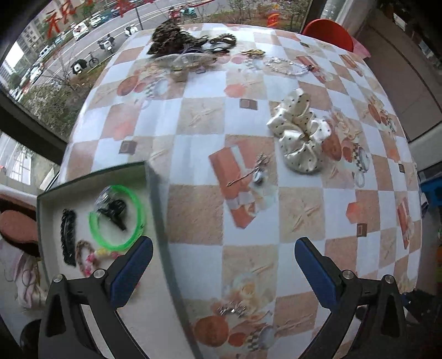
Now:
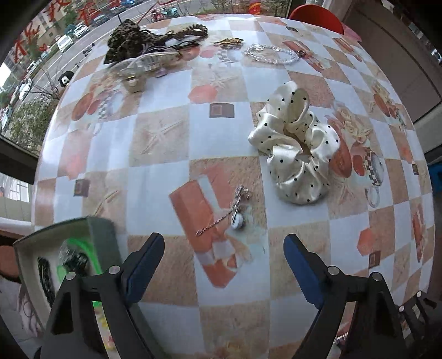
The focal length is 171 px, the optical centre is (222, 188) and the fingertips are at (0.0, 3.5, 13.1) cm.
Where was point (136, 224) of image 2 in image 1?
[178, 176]
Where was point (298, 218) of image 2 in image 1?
[300, 183]
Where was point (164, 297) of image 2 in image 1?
[194, 236]
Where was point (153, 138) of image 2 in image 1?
[197, 116]
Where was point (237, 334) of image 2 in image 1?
[251, 276]
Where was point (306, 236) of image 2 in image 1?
[305, 197]
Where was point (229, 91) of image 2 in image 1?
[254, 91]
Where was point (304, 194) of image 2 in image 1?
[304, 166]
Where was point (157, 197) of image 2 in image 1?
[198, 156]
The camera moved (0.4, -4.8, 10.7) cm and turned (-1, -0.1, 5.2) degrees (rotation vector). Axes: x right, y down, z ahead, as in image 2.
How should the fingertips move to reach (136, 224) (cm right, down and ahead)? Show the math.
Same point in image 1: (178, 176)
Lens distortion: too large to triangulate
Depth by eye ~ 16.7 cm
Right of the camera ~ -9.5 cm
Down from the camera ~ 4.0 cm
Offset = (right, down, depth) - fingertips = (-9.5, 4.0, 16.7) - (0.0, 3.5, 13.1) = (-9.5, 0.5, 3.6) cm
Would closing now pinch that exact spot? no
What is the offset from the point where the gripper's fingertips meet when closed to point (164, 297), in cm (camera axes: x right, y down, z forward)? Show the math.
Same point in image 1: (194, 236)
Lens distortion: too large to triangulate
Depth by eye ~ 14.9 cm
Right of the camera ~ -6.3 cm
Down from the camera ~ 11.8 cm
Offset = (right, down, depth) - fingertips = (-6.3, 11.8, 14.9) - (0.0, 3.5, 13.1) = (-6.3, 8.3, 1.8) cm
Would closing now pinch that exact spot? no
